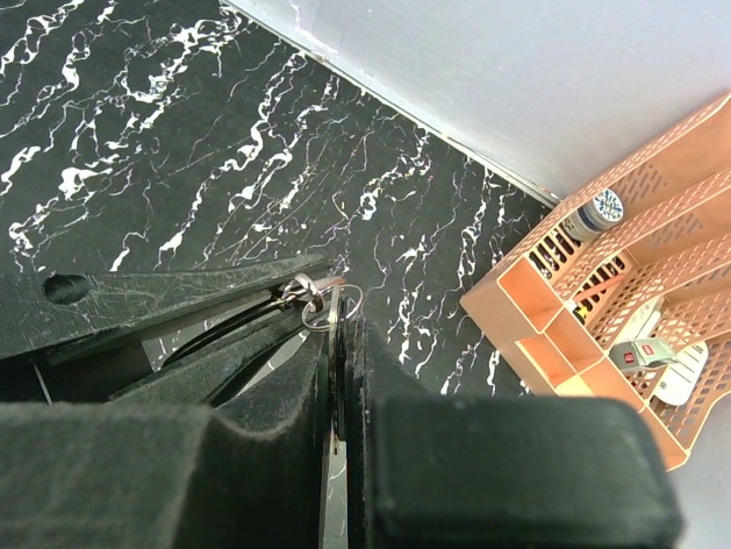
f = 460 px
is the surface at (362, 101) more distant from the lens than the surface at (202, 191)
Yes
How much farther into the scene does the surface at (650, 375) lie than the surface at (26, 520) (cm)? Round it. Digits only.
58
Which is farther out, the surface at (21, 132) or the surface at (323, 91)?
surface at (323, 91)
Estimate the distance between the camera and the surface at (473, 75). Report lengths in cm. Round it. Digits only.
65
